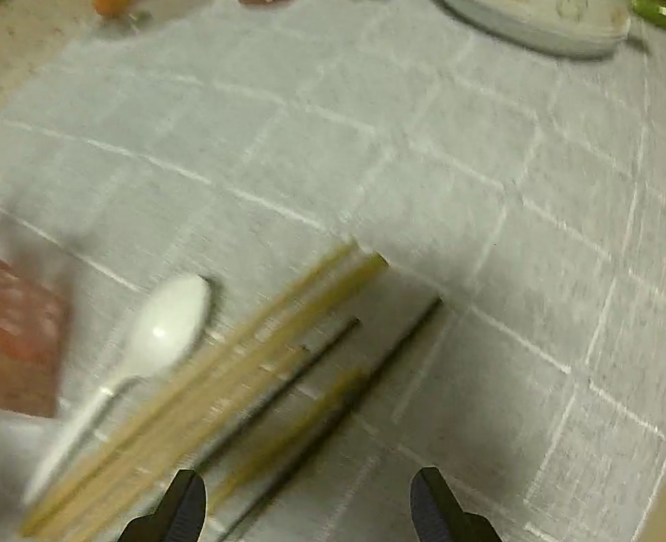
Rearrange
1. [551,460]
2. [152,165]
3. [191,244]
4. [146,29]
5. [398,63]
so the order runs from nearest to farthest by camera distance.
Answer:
[551,460] < [191,244] < [152,165] < [398,63] < [146,29]

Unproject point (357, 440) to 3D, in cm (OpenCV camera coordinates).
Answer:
(1.1, 7.1, 16.8)

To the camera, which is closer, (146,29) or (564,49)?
(564,49)

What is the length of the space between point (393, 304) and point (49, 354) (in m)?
0.180

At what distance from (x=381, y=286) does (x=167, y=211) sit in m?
0.125

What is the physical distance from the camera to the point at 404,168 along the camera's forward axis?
0.738 ft

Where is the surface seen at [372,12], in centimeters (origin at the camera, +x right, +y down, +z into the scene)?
(3.4, -21.1, 29.4)

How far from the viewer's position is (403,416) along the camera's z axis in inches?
6.74

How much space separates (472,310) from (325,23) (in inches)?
9.64

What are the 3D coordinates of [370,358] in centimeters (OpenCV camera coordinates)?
(1.6, 3.8, 18.3)

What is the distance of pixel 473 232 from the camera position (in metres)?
0.207

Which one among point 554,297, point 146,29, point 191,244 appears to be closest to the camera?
point 554,297

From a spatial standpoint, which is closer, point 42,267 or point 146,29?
point 42,267

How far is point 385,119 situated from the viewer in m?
0.241

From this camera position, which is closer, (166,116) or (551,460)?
(551,460)

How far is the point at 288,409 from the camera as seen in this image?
176 millimetres

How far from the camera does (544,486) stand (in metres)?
0.153

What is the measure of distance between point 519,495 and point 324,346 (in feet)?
0.364

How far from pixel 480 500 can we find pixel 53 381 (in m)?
0.222

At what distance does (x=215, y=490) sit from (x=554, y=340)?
0.173 meters

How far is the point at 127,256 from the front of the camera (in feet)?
0.708

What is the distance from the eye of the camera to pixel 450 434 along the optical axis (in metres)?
0.167

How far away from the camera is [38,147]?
26.9 cm
